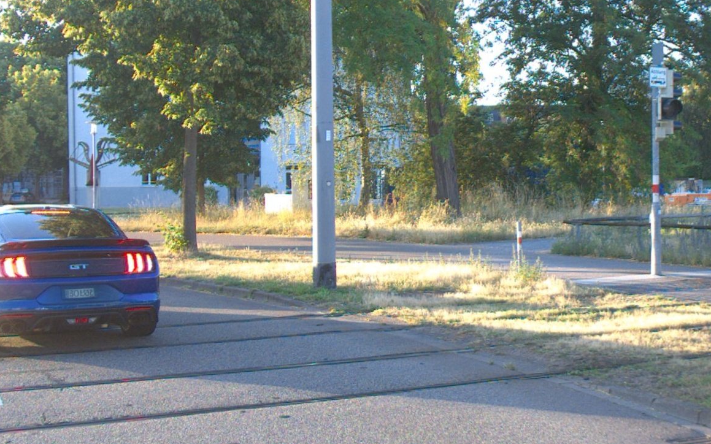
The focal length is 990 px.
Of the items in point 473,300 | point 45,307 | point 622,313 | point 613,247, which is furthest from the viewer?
point 613,247

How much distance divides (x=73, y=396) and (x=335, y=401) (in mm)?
1952

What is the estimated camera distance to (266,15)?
1966cm

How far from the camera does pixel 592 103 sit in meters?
35.3

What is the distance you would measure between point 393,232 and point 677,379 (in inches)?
720

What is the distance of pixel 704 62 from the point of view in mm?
32891

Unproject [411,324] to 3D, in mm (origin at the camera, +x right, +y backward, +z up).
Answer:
(646, -11366, -1120)

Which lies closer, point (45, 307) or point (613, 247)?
point (45, 307)

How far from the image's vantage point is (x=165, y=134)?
33.5m

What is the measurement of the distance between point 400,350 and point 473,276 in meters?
6.36

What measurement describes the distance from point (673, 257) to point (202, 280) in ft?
30.1

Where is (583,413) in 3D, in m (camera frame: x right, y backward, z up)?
(1.57, -6.79, -1.27)

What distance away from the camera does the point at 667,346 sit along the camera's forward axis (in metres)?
9.48

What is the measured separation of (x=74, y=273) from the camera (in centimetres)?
925

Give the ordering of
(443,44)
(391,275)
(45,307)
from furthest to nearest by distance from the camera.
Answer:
(443,44)
(391,275)
(45,307)

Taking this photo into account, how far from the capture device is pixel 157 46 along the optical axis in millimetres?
19167

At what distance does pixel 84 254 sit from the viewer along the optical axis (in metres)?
9.38

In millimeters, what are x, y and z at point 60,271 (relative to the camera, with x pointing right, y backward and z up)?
(-2665, -9250, -427)

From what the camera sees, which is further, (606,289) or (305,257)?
(305,257)

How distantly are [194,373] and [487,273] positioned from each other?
8.00m

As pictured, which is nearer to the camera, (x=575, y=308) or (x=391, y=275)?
(x=575, y=308)

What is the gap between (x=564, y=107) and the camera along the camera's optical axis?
32.3 metres

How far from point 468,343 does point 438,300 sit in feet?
11.4
